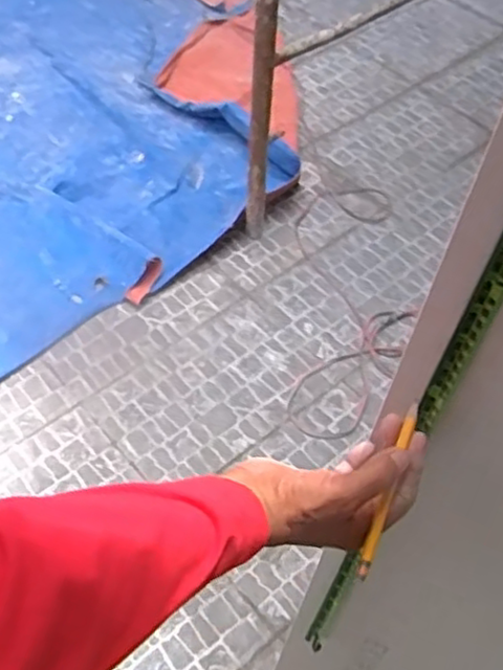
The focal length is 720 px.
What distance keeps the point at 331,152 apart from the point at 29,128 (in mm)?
878

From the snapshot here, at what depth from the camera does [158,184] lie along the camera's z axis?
6.378 ft

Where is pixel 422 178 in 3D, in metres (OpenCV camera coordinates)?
(0.472, -0.431, 2.025)

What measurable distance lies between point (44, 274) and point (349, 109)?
3.547 feet

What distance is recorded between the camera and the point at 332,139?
2110 millimetres

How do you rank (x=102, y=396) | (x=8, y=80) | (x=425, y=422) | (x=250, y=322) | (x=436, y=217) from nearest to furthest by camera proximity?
(x=425, y=422), (x=102, y=396), (x=250, y=322), (x=436, y=217), (x=8, y=80)

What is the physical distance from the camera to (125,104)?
2.21 meters

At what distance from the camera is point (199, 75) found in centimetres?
229.1

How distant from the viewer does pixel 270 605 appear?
122.0cm

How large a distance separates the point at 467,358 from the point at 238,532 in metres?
0.19

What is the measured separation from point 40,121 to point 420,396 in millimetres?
1917

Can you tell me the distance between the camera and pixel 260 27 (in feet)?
4.67

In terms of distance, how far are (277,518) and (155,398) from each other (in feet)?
3.52

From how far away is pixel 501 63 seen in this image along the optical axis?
2.44 metres

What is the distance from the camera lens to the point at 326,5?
2.72 meters

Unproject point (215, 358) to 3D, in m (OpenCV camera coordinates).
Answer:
(-0.080, 0.052, 1.579)

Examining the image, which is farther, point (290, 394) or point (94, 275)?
point (94, 275)

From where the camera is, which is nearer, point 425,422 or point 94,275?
point 425,422

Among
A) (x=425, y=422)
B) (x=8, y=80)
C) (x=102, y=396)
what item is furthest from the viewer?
(x=8, y=80)

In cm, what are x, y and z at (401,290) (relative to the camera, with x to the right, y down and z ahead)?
(36.1, -10.6, 174.7)

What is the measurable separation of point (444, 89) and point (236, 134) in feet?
2.43

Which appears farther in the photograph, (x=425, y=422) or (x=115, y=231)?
(x=115, y=231)

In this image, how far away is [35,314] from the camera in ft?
5.37
